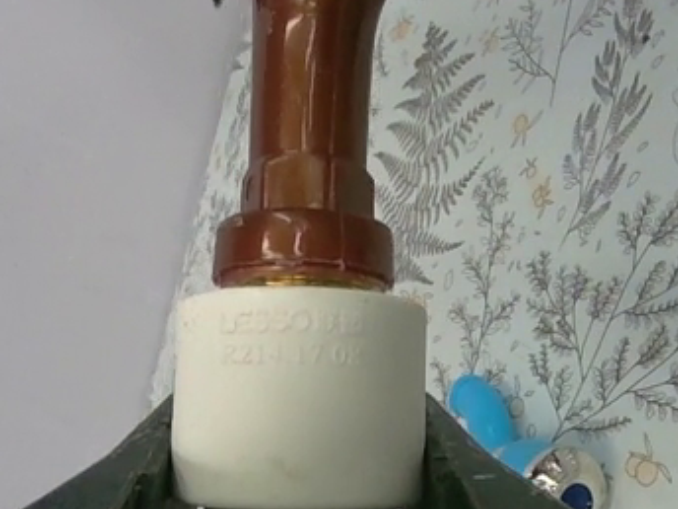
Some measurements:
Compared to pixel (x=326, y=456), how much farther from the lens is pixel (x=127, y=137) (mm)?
About 595 millimetres.
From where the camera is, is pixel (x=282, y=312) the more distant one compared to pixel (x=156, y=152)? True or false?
false
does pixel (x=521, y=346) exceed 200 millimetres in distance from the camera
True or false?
true
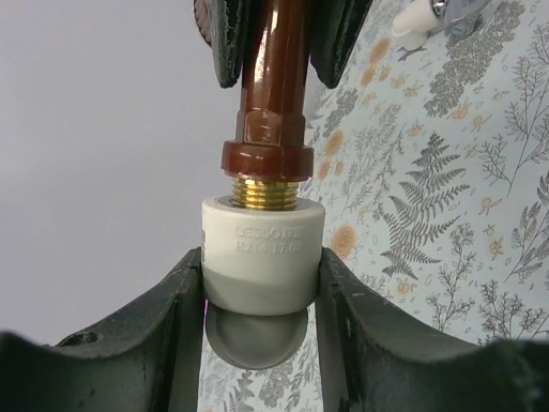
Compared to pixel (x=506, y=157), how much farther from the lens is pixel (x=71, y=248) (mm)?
About 279 millimetres.
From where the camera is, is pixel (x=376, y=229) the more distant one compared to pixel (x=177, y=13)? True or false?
false
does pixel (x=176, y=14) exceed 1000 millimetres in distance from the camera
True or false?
false
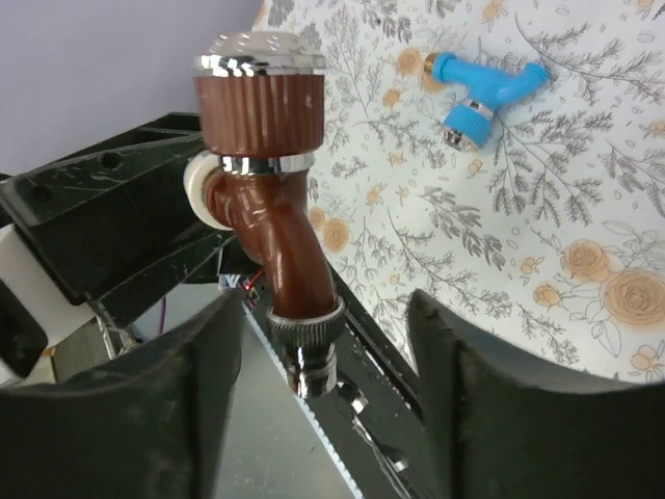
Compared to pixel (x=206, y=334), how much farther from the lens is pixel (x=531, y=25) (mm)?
About 232 millimetres.
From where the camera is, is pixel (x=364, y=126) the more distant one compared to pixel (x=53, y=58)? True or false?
false
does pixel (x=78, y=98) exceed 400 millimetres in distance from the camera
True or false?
true
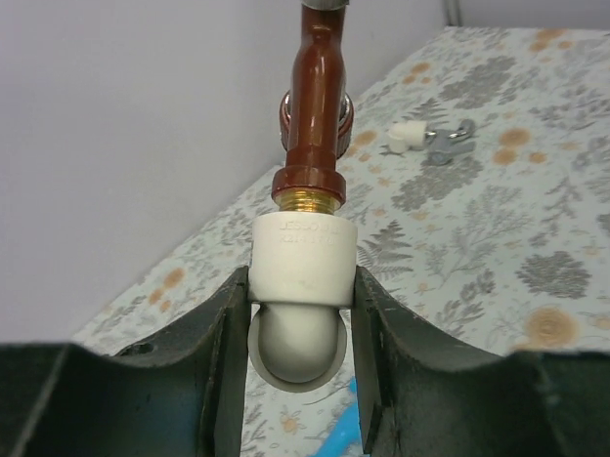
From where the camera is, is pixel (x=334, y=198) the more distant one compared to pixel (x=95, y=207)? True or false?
false
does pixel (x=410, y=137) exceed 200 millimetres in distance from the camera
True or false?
true
